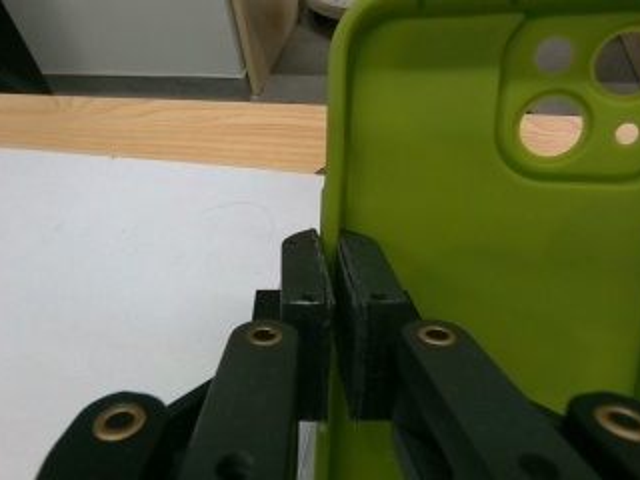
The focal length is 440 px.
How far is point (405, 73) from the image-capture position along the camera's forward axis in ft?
0.313

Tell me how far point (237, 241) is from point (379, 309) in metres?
0.150

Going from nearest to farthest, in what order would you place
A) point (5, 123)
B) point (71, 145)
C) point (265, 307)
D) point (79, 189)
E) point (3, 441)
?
point (265, 307)
point (3, 441)
point (79, 189)
point (71, 145)
point (5, 123)

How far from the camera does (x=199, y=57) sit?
1.353 metres

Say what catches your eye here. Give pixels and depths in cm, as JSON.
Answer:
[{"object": "lime-green phone case", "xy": [509, 263], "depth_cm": 10.2}]

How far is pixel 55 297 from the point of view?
20.0 cm

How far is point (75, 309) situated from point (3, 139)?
22.6 centimetres

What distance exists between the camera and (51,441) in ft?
0.514

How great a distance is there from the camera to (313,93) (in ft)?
4.728

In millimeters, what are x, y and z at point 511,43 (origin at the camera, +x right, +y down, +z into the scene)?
(38, -40, 90)

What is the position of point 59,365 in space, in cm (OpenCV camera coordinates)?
(-11.1, 5.3, 17.7)

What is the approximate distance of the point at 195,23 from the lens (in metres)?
1.266

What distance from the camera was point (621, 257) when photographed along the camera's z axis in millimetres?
98

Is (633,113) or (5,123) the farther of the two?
(5,123)

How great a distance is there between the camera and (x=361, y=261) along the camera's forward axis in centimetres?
9.0

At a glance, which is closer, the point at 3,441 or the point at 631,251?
the point at 631,251

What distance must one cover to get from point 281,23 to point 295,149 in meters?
1.467

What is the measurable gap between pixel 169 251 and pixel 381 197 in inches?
5.77
